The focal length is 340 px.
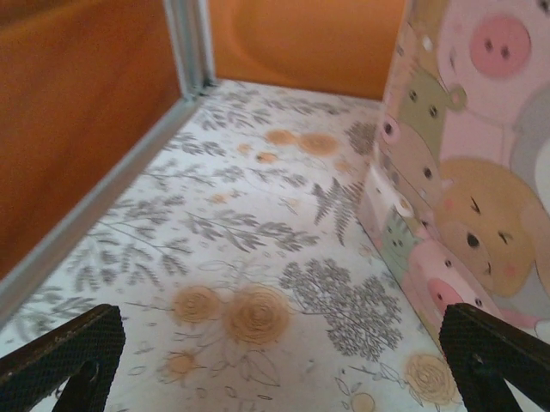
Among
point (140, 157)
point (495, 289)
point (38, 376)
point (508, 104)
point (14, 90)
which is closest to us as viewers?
point (38, 376)

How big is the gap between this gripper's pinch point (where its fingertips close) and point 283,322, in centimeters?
11.9

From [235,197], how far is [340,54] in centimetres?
26.6

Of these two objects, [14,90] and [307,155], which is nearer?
[14,90]

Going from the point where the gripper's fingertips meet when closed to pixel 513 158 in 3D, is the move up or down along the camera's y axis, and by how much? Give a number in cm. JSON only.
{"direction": "up", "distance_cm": 5.0}

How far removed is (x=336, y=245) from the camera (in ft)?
0.82

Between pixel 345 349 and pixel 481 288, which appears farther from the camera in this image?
pixel 345 349

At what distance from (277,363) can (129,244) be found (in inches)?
5.49

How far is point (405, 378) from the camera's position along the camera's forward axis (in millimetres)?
185

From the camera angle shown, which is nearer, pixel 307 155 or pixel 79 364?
pixel 79 364

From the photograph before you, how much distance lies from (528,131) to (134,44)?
386 mm

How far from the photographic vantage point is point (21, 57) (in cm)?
25.0

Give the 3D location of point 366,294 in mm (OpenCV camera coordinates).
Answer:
(60, 60, 222)

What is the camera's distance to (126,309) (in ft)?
0.70

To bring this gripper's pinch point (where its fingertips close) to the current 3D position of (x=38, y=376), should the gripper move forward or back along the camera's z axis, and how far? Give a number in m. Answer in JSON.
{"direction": "back", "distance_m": 0.031}

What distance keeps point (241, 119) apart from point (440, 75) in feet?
0.85

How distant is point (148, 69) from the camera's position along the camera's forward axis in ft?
1.32

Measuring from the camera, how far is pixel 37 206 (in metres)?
0.29

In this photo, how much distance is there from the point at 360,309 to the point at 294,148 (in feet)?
0.59

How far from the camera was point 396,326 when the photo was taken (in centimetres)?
20.7

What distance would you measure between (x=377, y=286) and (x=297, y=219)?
8.0 centimetres

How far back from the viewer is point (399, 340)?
0.657 feet

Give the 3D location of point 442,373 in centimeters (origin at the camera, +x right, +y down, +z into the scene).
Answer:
(9.4, 9.5, 18.7)

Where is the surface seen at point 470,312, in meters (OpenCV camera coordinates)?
(0.049, 0.027, 0.083)

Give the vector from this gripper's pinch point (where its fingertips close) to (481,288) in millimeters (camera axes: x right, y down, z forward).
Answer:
(92, 5, 56)

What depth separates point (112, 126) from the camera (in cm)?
36.3

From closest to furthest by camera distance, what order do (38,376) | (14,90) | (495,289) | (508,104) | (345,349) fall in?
1. (38,376)
2. (508,104)
3. (495,289)
4. (345,349)
5. (14,90)
